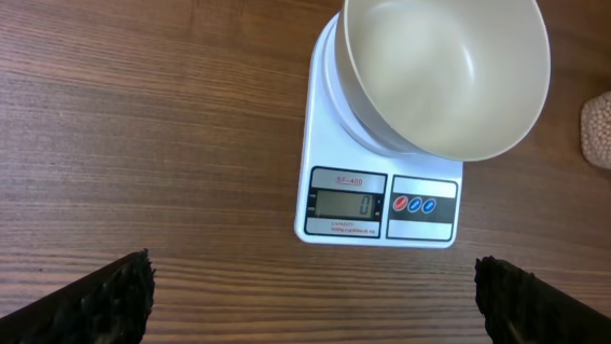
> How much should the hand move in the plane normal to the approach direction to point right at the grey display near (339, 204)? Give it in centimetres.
The gripper should go 1.4 cm right and 9.3 cm down.
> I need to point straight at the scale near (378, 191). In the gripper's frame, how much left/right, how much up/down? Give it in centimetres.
The sideways and vertical offset from the gripper's axis to the scale near (378, 191) is 4.7 cm right and 8.9 cm down.
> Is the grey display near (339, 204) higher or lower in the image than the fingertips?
In the image, the grey display near (339, 204) appears higher than the fingertips.
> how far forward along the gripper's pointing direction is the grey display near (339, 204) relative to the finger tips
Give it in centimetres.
The grey display near (339, 204) is 16.7 cm ahead.
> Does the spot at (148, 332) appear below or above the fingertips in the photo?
The spot at (148, 332) appears below the fingertips in the photo.
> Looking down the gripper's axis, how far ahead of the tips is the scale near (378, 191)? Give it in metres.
About 0.180 m, forward only.
